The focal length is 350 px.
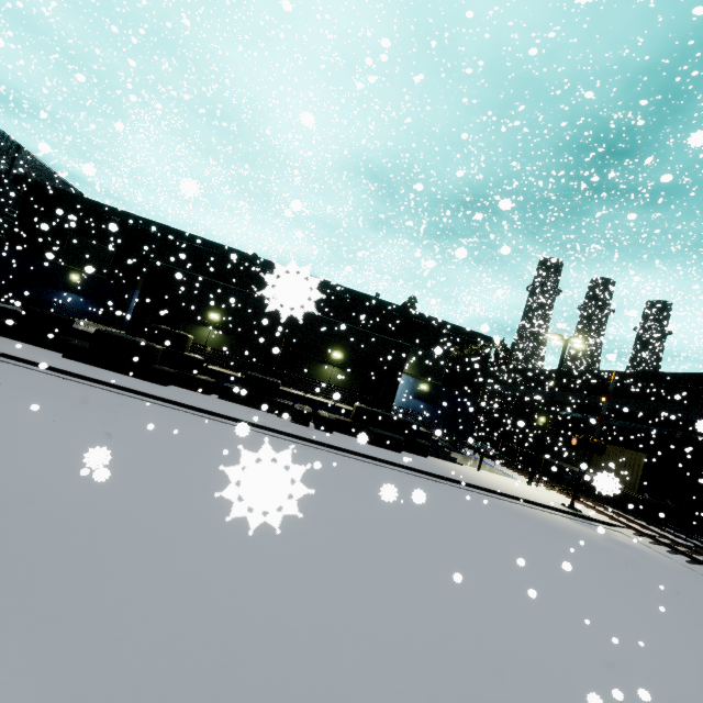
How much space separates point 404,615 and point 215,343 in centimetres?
1932

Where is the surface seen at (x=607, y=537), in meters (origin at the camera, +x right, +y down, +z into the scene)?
(11.52, 8.36, 15.78)

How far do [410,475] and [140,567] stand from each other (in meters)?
12.8

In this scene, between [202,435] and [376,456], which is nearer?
[202,435]

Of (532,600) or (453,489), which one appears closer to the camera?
(532,600)

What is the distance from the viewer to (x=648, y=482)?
22688 mm

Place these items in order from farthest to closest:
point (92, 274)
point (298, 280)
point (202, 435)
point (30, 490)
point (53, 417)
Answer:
point (92, 274), point (202, 435), point (53, 417), point (30, 490), point (298, 280)

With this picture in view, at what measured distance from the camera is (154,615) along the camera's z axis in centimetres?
418

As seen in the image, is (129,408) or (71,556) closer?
(71,556)

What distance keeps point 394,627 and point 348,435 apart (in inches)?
584

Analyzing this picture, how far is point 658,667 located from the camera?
21.2 ft

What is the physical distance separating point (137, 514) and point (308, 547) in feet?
10.3

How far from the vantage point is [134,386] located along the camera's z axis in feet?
51.5

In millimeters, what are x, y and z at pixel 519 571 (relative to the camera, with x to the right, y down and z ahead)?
(4229, 5561, 8875)

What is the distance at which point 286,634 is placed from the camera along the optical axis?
4.53 m

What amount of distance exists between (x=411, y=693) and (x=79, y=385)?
15.4 m

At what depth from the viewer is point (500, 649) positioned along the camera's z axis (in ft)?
18.2

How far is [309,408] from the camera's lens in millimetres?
20328

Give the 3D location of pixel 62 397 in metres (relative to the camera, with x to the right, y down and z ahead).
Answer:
(-9.64, 1.52, 11.70)

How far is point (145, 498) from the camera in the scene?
22.5 feet

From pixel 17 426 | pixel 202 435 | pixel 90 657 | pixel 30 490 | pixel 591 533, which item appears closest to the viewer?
pixel 90 657

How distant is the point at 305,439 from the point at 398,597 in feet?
33.6

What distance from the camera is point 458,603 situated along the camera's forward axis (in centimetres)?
654
